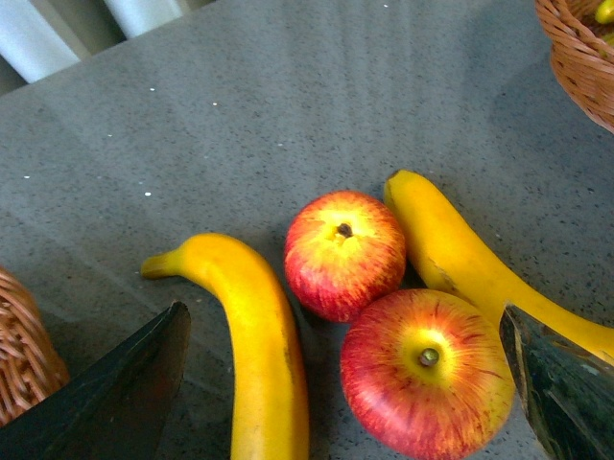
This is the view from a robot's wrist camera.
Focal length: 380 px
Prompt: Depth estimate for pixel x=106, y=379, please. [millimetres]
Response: 70

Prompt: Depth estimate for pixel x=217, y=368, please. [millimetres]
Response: 226

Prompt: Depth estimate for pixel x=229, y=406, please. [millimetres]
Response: 213

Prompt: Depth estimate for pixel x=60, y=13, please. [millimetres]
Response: 409

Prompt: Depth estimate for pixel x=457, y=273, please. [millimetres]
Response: 202

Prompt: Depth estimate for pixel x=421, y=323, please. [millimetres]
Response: 163

